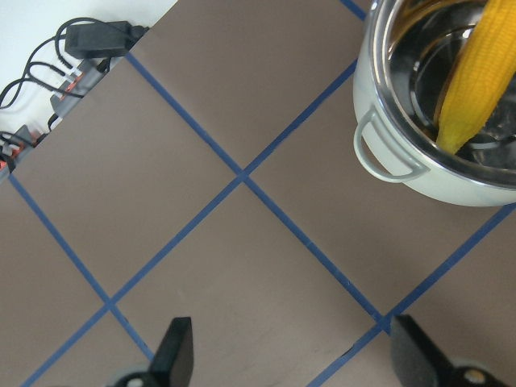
1. Give the lateral move that would center the gripper on the pot near (414, 39).
right 14.8 cm
2. Report the horizontal and vertical correction that brings the gripper in line with the corn near (486, 66).
right 19.3 cm; up 15.5 cm
3. In gripper-forward terms, how far away is the corn near (486, 66) from the tips?
about 19.4 cm
4. What distance along the pointing axis separates the jaws from the pot near (414, 39)?
about 24.8 cm
